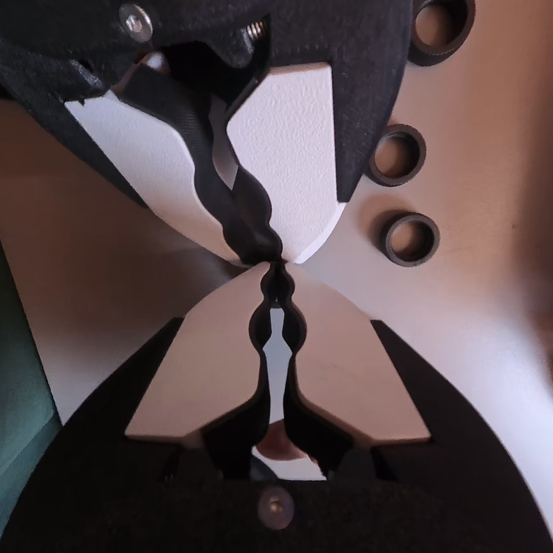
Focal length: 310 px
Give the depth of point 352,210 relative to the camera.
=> 14.5 cm
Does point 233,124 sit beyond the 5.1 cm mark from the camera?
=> yes
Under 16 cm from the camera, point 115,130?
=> yes
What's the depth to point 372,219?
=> 14.5 cm
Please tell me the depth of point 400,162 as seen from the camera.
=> 13.7 cm
